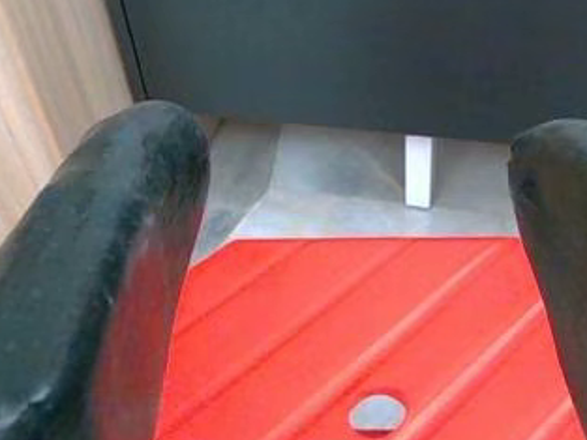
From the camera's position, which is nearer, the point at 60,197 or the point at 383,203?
the point at 60,197

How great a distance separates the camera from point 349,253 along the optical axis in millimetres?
510

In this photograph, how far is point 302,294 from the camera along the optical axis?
0.487 m

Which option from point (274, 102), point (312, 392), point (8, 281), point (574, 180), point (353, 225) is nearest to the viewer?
point (8, 281)

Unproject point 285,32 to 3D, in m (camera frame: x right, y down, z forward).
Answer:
(-0.009, -0.219, 0.869)

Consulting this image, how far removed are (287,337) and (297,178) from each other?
2.599 feet

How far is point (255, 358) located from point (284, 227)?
0.716 meters

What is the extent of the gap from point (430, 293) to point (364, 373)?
73mm

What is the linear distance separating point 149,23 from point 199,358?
0.567m

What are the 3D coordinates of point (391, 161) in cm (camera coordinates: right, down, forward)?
(16.1, -9.8, 125.2)

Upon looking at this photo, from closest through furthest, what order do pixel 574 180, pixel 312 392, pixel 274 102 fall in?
pixel 574 180 < pixel 312 392 < pixel 274 102

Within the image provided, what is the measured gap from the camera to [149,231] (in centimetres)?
7.2

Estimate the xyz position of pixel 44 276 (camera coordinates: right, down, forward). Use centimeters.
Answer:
(-2.0, 0.4, 6.2)

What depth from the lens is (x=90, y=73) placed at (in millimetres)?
898

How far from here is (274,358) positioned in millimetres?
452

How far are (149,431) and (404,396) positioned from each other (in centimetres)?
36.2

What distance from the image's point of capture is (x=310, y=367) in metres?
0.444

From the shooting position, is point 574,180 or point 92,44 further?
point 92,44

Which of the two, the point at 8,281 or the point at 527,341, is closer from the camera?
the point at 8,281

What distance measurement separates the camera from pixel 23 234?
6.7 cm

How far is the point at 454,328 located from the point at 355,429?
0.296 feet

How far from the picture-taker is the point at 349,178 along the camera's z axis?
4.040ft

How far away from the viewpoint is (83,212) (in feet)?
0.223
